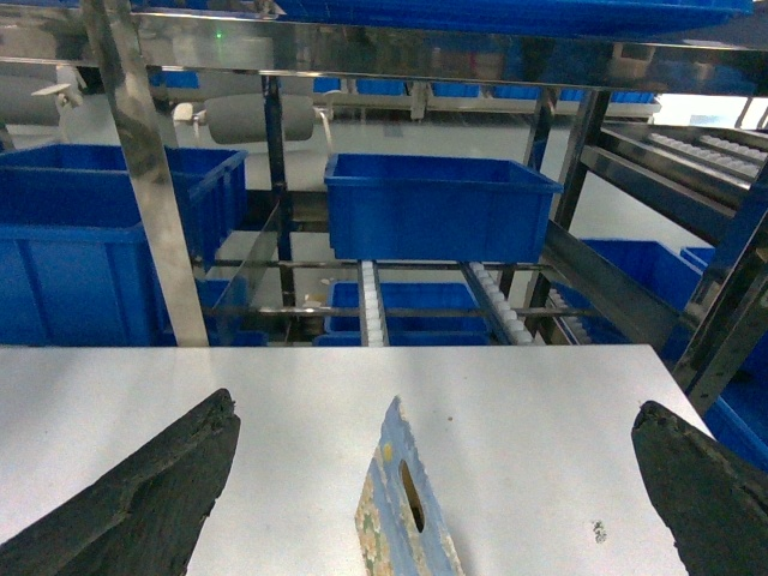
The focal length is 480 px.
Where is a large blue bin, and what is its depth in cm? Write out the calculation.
Position in the image: (489, 215)
Opposite edges: (329, 205), (549, 210)
Size in pixels = sqrt((549 - 329)**2 + (210 - 205)**2) = 220 px
True size ~ 43.4 cm
Distance = focal length * true size / size in pixels = 480 * 43.4 / 220 = 94.7 cm
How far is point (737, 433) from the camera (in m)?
0.828
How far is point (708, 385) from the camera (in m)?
0.733
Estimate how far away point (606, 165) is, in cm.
103.7
